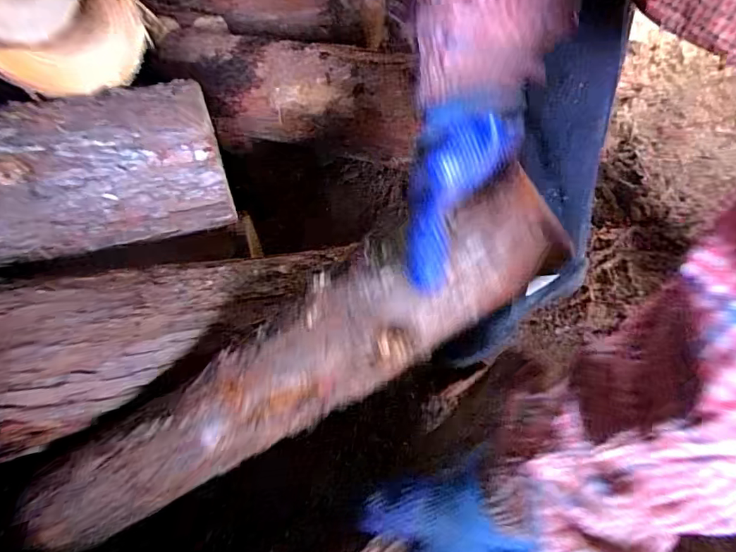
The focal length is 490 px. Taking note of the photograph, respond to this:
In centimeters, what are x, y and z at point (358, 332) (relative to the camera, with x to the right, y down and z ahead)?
(-0.5, 3.5, 30.9)

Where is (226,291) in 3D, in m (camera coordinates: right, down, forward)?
(-0.127, 0.014, 0.457)

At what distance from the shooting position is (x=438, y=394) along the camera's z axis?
54.0 centimetres

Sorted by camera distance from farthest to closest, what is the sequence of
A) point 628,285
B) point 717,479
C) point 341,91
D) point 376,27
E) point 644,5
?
point 376,27, point 341,91, point 628,285, point 644,5, point 717,479

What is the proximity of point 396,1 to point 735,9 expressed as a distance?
99.4cm

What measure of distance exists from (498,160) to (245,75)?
2.026ft

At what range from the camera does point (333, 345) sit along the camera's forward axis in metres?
0.32

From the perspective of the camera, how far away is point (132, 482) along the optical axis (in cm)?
39.5

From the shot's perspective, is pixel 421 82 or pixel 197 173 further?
pixel 197 173

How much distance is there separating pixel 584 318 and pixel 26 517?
1.902ft

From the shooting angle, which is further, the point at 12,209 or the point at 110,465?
the point at 12,209

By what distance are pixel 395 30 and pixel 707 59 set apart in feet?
2.22

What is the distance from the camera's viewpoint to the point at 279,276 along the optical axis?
1.538 ft

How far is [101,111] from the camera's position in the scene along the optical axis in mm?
485

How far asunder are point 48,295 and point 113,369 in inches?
3.67

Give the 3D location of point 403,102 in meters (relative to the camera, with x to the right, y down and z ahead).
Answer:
(0.053, -0.251, 0.698)

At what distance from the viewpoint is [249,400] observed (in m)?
0.35

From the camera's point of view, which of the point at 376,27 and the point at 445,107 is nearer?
the point at 445,107

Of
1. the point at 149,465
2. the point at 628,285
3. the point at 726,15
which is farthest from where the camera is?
the point at 628,285

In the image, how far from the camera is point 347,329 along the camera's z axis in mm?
313

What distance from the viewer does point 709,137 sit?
0.81 meters

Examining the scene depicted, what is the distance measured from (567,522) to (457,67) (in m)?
0.25

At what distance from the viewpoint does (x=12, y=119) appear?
0.46 metres
